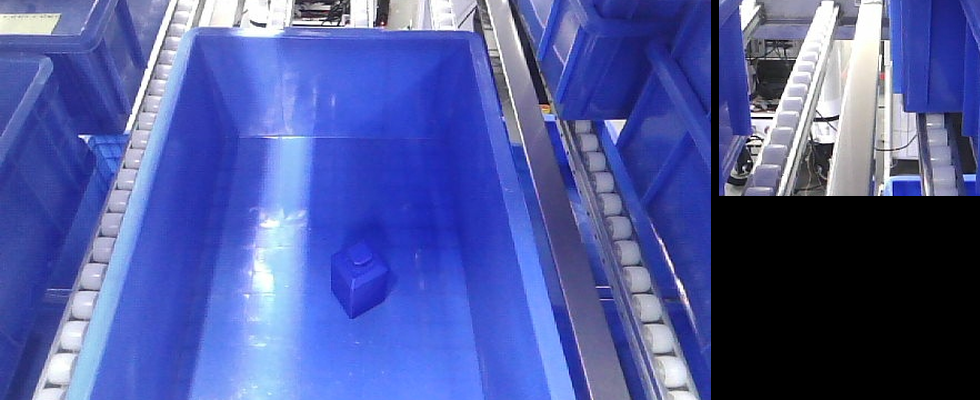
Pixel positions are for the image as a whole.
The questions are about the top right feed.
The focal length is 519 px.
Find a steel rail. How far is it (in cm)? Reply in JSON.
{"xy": [856, 139], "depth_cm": 52.3}
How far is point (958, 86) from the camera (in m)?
0.58
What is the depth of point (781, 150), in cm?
55.5
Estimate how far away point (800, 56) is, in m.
0.79
